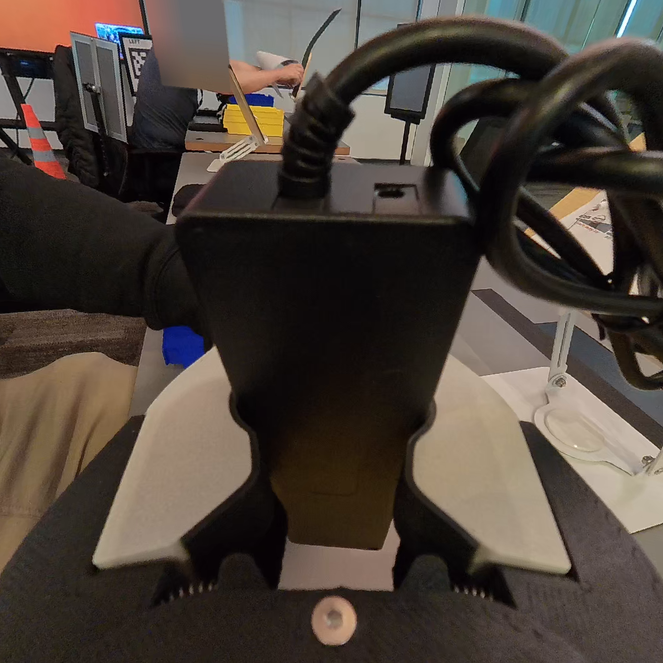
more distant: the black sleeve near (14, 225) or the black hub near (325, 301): black sleeve
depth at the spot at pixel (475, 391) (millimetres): 97
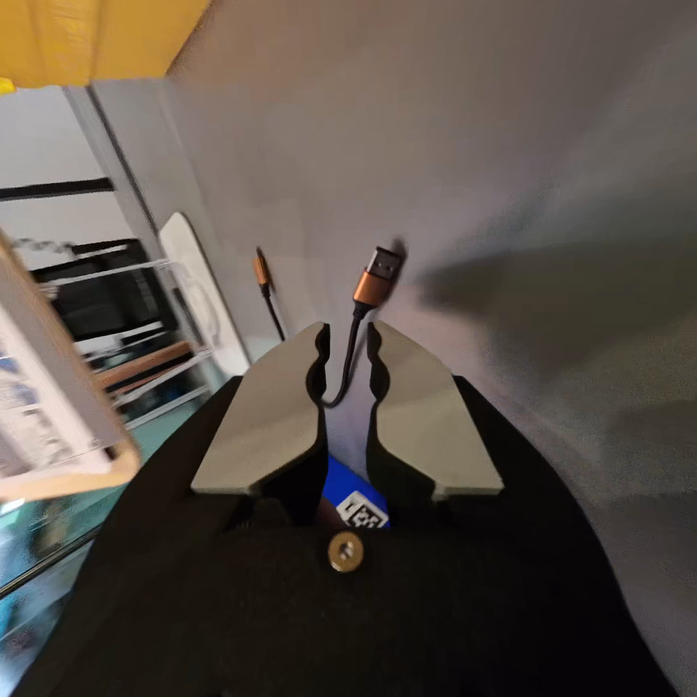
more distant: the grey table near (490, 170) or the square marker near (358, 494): square marker
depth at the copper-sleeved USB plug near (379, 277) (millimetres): 142
